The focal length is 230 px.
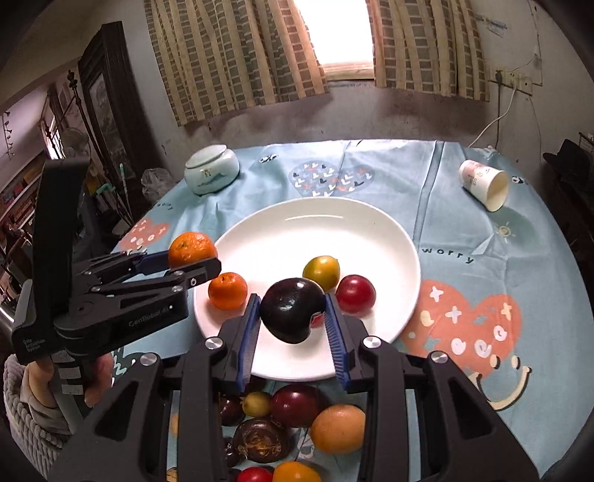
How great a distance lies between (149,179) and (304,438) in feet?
4.196

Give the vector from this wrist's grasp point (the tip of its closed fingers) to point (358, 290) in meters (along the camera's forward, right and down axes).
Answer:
(0.067, 0.057, 0.007)

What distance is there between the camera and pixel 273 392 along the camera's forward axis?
17.6 cm

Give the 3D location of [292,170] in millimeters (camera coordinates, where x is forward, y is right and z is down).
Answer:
(461, -3, -149)

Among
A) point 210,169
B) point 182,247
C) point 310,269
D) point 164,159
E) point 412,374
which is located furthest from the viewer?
point 164,159

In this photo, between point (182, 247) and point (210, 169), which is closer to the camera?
point (182, 247)

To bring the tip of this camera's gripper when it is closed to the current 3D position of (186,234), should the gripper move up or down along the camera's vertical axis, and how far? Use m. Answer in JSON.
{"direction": "up", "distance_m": 0.044}

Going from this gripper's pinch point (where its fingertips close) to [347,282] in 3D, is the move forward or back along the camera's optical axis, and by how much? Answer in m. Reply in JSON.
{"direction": "forward", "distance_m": 0.075}

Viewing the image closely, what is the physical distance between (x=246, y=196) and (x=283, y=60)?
0.689m

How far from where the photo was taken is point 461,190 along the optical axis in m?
0.319

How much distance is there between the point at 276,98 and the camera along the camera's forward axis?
0.791m

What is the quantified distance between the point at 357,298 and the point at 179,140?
152.3cm

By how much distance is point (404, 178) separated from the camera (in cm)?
36.4

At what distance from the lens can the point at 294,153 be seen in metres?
0.526

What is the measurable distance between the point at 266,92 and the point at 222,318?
85.7 centimetres

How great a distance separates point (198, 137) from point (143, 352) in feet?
4.293

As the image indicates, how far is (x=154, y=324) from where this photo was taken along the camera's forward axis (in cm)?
10.3

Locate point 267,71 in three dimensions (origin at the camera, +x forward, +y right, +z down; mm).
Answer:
(705, -104, -669)

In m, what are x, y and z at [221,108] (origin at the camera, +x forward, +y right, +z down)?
(0.992, -0.377, -0.690)

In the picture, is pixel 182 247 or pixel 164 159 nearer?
pixel 182 247

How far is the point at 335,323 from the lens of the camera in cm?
9.3

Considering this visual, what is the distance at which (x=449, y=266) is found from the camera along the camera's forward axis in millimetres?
228

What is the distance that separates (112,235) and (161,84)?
5.440 feet

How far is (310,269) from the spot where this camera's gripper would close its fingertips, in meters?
0.103

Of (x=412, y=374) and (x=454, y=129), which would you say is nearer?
(x=412, y=374)

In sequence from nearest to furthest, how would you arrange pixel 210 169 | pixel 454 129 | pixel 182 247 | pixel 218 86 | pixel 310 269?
1. pixel 182 247
2. pixel 310 269
3. pixel 210 169
4. pixel 454 129
5. pixel 218 86

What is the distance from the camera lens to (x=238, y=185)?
47.6cm
